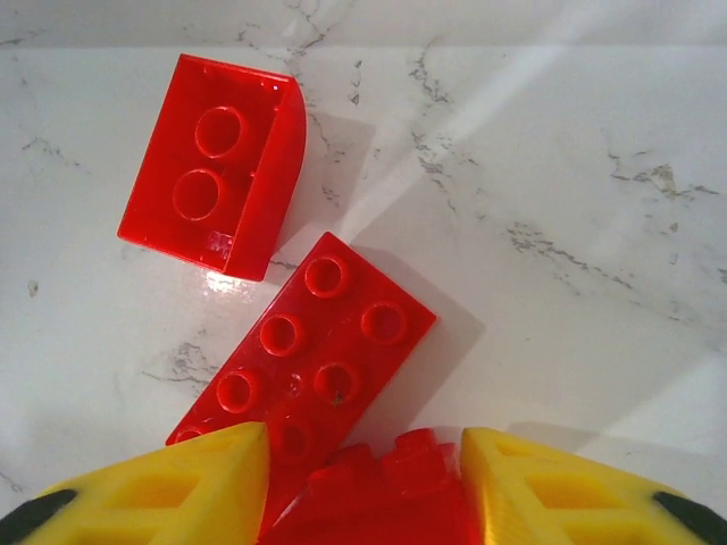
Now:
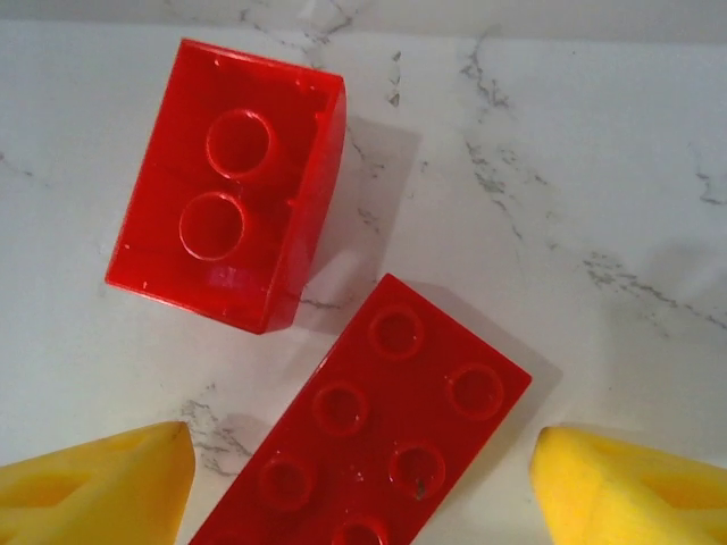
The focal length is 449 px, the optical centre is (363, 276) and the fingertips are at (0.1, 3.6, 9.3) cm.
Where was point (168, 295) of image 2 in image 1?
[162, 246]
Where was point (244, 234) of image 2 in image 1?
[219, 200]
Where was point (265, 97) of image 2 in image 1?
[239, 96]
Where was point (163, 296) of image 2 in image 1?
[158, 247]
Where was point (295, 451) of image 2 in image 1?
[245, 367]
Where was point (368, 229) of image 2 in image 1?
[330, 205]
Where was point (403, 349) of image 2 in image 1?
[330, 288]
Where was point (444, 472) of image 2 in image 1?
[356, 386]
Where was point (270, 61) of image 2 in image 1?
[243, 68]
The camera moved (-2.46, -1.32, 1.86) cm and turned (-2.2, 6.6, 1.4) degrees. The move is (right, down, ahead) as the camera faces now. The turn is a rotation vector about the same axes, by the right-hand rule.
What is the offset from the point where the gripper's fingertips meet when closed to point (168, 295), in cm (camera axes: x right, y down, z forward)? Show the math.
Match in image 1: (162, 246)
Lens distortion: small
With the camera's turn undone = (162, 246) rotated by (2.2, -6.6, -1.4) degrees = (94, 232)
Parallax in x = 94 - 168 = -74 px
Pixels from centre = 94 - 363 = -269 px
Depth = (focal length × move right - pixels from centre × move ahead) / parallax = (449 × (-2.46) - (-269) × 1.86) / (-74) = (-1104.54 - (-500.34)) / (-74) = -604.2 / (-74) = 8.2 cm
Right of the camera = (x - centre x) × depth / focal length = (168 - 363) × 8.2 / 449 = -3.6 cm
Down from the camera = (y - centre y) × depth / focal length = (295 - 276) × 8.2 / 449 = 0.3 cm
Offset = (right, down, depth) - fingertips = (-3.6, 0.3, 8.2) - (0.1, 3.6, 9.3) = (-3.7, -3.3, -1.1) cm
Would the fingertips close on that exact spot? no
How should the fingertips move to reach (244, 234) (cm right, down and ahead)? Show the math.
Match in image 1: (219, 200)
Lens distortion: small
With the camera's turn undone = (219, 200) rotated by (2.2, -6.6, -1.4) degrees = (156, 183)
Parallax in x = 156 - 244 = -88 px
Pixels from centre = 156 - 363 = -207 px
Depth = (focal length × move right - pixels from centre × move ahead) / parallax = (449 × (-2.46) - (-207) × 1.86) / (-88) = (-1104.54 - (-385.02)) / (-88) = -719.52 / (-88) = 8.2 cm
Right of the camera = (x - centre x) × depth / focal length = (244 - 363) × 8.2 / 449 = -2.2 cm
Down from the camera = (y - centre y) × depth / focal length = (234 - 276) × 8.2 / 449 = -0.8 cm
Offset = (right, down, depth) - fingertips = (-2.2, -0.8, 8.2) - (0.1, 3.6, 9.3) = (-2.3, -4.4, -1.1) cm
Would the fingertips close on that exact spot? no
